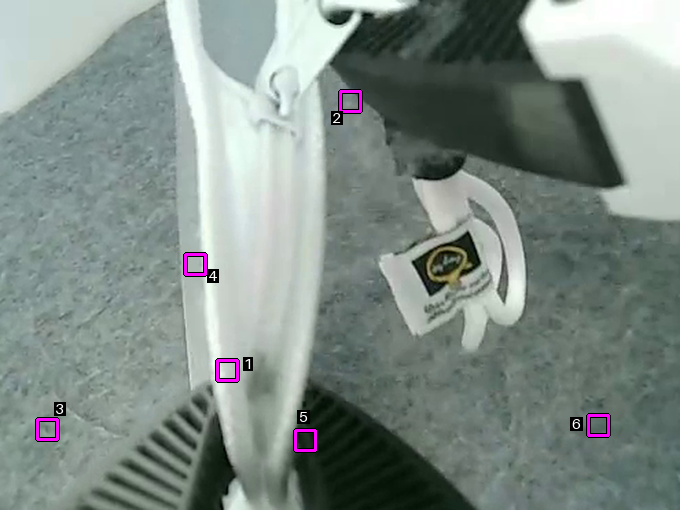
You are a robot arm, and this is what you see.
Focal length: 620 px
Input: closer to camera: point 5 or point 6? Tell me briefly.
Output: That's point 5.
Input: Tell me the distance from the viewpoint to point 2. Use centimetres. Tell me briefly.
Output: Depth: 35.7 cm.
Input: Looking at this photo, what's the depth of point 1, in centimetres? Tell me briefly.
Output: I'd estimate 10.6 cm.
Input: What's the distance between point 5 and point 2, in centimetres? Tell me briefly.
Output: ~27.9 cm
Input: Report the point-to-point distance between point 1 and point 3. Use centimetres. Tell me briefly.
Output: My estimate is 22.2 cm.
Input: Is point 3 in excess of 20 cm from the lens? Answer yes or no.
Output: yes
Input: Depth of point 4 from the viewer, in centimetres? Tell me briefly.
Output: Its depth is about 31.8 cm.
